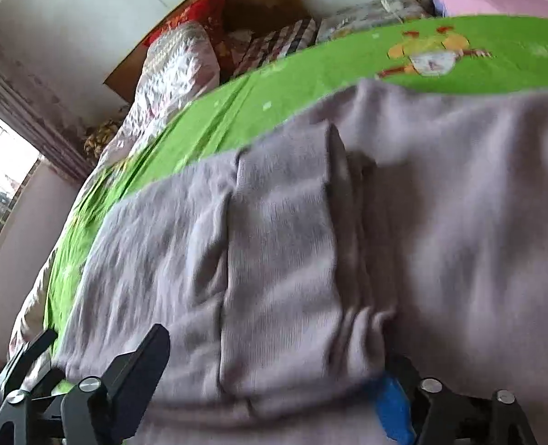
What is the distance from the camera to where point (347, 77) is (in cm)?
25.7

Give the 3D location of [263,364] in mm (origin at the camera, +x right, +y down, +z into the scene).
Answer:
(-4, 55, 99)

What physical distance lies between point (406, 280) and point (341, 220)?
0.038 meters

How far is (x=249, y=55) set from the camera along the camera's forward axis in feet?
3.846

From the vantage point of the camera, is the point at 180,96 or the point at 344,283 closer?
the point at 344,283

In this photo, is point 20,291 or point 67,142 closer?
point 20,291

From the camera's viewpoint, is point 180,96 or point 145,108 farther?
point 145,108

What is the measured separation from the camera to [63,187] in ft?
6.030

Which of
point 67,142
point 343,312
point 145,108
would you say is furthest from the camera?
point 67,142

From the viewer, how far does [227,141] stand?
0.303 meters

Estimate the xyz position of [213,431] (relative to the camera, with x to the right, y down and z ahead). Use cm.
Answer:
(-3.0, 10.5, 11.2)

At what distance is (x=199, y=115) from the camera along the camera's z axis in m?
0.433

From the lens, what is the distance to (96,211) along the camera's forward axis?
46.6 centimetres

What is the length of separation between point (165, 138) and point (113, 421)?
488mm

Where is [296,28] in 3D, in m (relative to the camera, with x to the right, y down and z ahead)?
(0.120, -0.939, 1.123)

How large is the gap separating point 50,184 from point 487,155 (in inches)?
99.29

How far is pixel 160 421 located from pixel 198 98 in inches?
40.48

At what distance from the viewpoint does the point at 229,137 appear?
30.8cm

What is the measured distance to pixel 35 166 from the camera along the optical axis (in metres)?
1.676

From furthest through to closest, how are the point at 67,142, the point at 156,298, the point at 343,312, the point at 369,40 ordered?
the point at 67,142 → the point at 369,40 → the point at 156,298 → the point at 343,312

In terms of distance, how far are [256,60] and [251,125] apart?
1.001 metres

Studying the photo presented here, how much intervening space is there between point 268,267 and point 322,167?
5.2 centimetres

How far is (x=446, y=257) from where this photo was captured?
103 millimetres
